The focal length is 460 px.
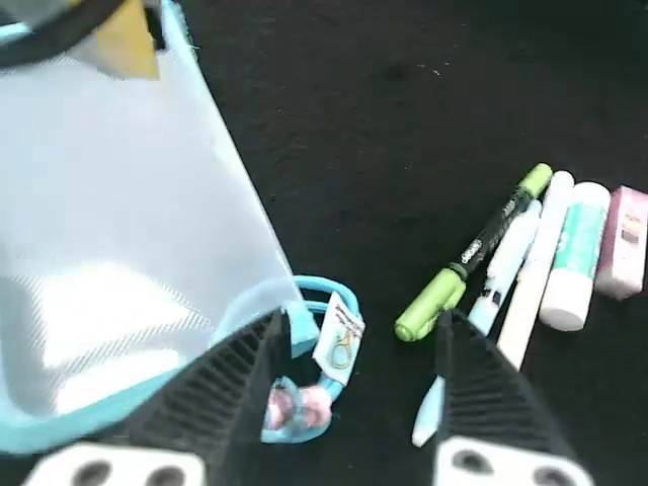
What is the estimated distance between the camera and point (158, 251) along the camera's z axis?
218 mm

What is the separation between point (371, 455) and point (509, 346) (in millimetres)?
82

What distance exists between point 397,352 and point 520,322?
0.062 meters

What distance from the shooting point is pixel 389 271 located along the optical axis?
0.247 metres

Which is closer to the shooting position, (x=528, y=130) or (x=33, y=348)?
(x=33, y=348)

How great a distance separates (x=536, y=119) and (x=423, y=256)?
142 mm

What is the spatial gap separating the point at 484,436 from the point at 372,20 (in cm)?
32.0

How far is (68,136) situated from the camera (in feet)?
0.743

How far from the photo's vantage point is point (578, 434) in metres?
0.209

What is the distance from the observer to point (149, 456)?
77mm

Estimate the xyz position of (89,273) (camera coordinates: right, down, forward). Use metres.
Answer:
(-0.104, 0.017, 0.210)

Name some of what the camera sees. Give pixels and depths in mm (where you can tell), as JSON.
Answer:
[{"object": "pink block eraser", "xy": [623, 244], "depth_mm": 253}, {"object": "pale blue cap", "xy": [503, 265]}, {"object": "black barrel", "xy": [476, 254]}, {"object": "teal label", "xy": [577, 254]}, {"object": "small white paper tag", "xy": [339, 345]}, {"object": "cream-white pen", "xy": [536, 274]}]

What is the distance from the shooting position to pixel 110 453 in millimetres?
75

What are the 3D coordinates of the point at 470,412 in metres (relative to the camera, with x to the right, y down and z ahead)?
(0.030, 0.035, 0.091)

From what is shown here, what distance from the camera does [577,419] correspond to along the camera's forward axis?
21.2 cm

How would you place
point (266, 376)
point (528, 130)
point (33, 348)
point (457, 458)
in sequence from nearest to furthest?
1. point (457, 458)
2. point (266, 376)
3. point (33, 348)
4. point (528, 130)

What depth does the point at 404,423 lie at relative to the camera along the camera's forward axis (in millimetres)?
213
